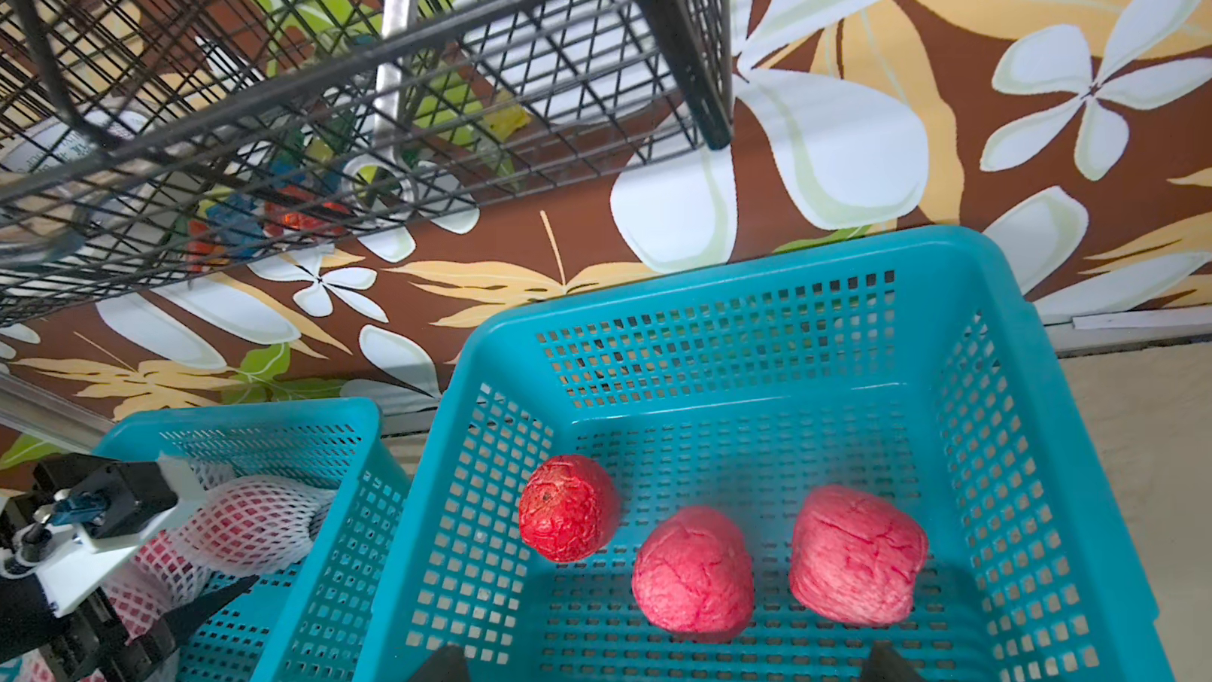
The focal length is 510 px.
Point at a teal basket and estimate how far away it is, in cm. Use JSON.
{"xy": [861, 364], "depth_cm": 35.9}
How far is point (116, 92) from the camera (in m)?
0.27
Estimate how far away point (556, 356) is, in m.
0.39
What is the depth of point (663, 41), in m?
0.09
